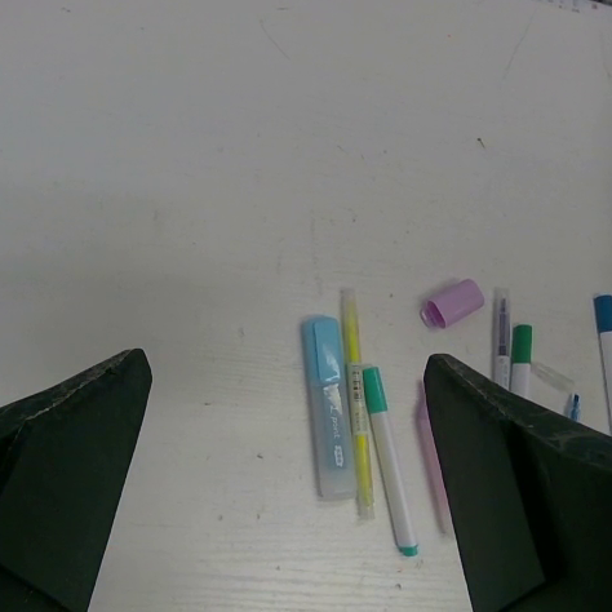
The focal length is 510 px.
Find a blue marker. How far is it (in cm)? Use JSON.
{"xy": [332, 406], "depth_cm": 33.1}
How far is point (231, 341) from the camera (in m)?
0.34
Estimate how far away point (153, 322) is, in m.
0.33
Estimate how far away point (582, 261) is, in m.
0.42
